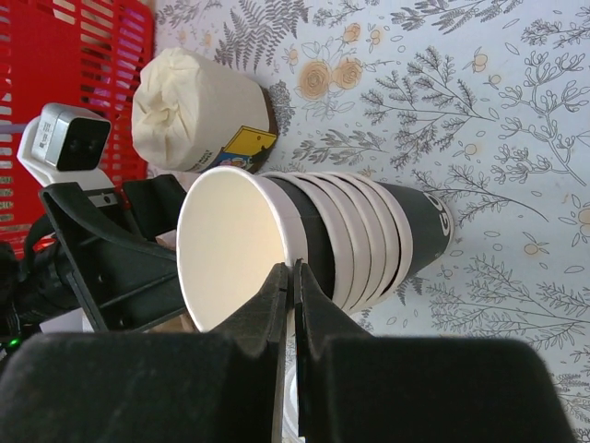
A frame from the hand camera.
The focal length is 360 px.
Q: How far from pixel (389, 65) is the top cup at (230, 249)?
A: About 24cm, straight-line.
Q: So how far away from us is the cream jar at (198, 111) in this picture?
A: Roughly 33cm from the viewpoint.
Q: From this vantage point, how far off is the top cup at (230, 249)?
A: 21cm from the camera.
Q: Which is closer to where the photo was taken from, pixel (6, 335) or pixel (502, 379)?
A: Should be pixel (502, 379).
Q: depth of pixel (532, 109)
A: Around 26cm.
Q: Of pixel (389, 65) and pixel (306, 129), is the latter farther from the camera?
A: Yep
